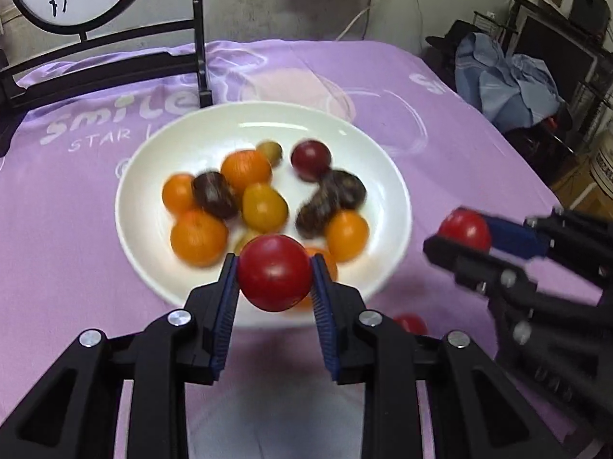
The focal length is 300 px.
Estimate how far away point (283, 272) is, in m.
0.102
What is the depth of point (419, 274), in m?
0.226
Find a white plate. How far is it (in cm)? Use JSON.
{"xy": [182, 143], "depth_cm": 29.6}
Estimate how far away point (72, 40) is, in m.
0.756
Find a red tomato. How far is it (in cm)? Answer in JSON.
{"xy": [274, 271], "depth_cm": 10.2}
